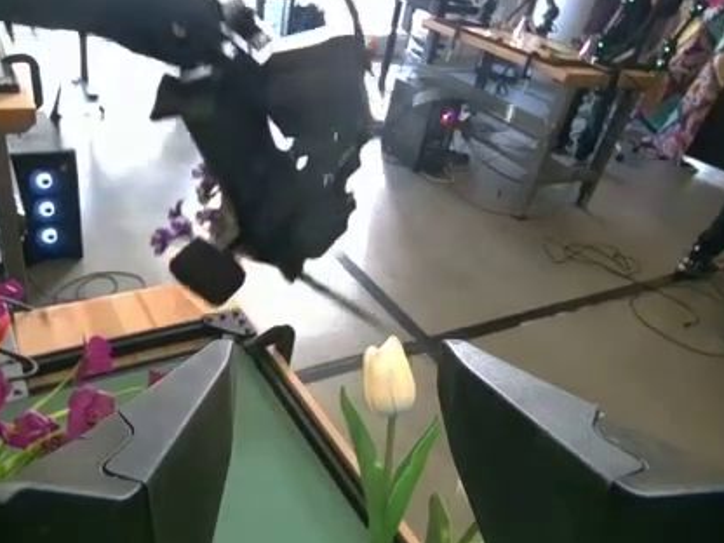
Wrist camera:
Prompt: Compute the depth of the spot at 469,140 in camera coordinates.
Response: 3.68m.

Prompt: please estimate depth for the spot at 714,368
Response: 2.52m.

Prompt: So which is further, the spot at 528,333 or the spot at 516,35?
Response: The spot at 516,35.

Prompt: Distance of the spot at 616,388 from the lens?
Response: 2.26m.

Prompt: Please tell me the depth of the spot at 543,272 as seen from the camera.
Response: 2.92m.

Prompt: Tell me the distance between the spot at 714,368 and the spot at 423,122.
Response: 1.98m.

